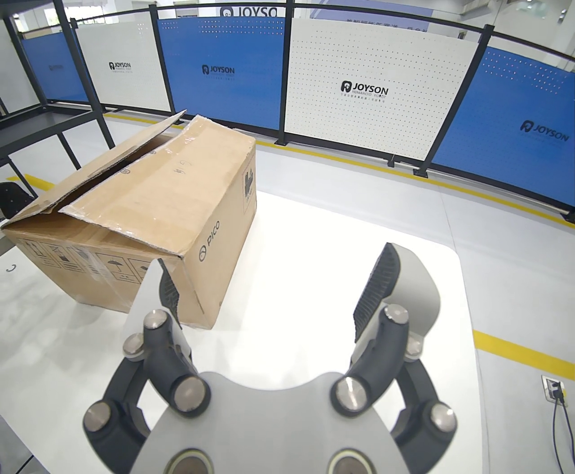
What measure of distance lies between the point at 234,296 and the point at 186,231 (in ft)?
0.568

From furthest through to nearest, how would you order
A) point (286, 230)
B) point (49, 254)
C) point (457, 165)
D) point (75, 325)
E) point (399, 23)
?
point (457, 165) > point (399, 23) > point (286, 230) > point (75, 325) > point (49, 254)

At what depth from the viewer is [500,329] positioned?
40.47 inches

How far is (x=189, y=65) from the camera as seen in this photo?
225.7 cm

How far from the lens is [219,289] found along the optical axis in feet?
1.068

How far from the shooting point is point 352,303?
358 mm

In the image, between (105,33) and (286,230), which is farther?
(105,33)

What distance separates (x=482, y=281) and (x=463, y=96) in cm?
153.4

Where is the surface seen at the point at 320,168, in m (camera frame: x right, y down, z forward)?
(0.369, -0.659, 2.060)

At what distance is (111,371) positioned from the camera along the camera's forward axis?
276mm

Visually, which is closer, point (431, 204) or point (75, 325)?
point (75, 325)

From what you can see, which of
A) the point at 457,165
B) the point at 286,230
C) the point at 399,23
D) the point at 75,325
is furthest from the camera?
the point at 457,165

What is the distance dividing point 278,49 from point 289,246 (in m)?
2.302

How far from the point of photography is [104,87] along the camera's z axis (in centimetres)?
276.7

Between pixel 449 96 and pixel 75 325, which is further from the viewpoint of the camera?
pixel 449 96

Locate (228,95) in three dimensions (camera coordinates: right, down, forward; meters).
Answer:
(-0.592, -1.595, 2.346)

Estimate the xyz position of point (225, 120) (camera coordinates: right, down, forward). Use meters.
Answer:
(-0.686, -1.421, 2.569)

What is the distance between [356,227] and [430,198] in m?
1.749

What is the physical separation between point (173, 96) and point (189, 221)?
317.0 cm

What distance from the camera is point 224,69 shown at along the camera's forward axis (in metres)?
2.167

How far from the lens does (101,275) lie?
0.832ft

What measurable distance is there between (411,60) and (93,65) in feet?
12.407

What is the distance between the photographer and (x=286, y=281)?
382mm
